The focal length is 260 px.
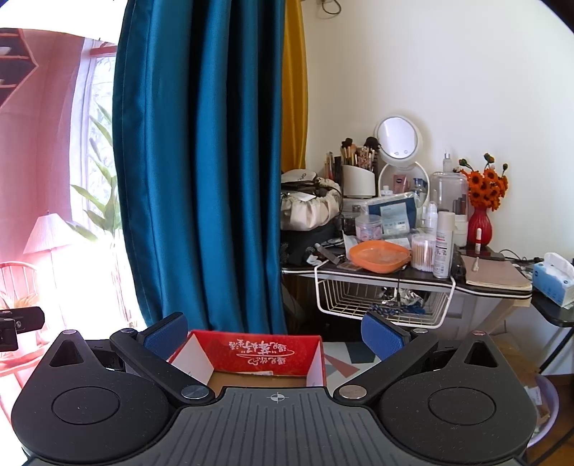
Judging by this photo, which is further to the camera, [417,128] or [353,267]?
[417,128]

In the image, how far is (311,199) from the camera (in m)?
0.70

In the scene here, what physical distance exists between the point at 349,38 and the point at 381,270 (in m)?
1.09

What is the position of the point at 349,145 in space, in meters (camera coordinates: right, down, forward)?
(0.270, -0.380, 0.893)

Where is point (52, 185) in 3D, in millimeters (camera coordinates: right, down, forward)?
(-782, -231, 686)

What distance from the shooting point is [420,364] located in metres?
0.07

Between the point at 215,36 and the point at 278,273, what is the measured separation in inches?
24.88

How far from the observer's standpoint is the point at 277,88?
0.61 metres

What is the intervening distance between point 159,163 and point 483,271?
83.9 cm

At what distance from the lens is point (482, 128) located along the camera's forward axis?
0.76m

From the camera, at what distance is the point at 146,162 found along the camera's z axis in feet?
1.85

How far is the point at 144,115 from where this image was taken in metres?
0.54

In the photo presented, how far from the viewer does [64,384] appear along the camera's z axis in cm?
4.6

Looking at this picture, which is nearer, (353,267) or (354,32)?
(353,267)

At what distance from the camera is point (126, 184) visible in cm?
60.6

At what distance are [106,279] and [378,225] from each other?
103.5 cm

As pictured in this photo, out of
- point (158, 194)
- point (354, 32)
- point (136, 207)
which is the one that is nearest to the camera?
point (158, 194)

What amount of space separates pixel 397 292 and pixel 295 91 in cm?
81.2

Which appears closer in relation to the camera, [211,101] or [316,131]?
[211,101]

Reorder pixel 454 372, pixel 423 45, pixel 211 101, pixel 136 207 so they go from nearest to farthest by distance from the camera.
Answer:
1. pixel 454 372
2. pixel 211 101
3. pixel 136 207
4. pixel 423 45

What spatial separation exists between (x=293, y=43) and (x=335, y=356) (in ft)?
3.75

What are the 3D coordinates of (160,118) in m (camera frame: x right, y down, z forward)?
(-0.258, -0.300, 0.514)

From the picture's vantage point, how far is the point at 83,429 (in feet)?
0.11
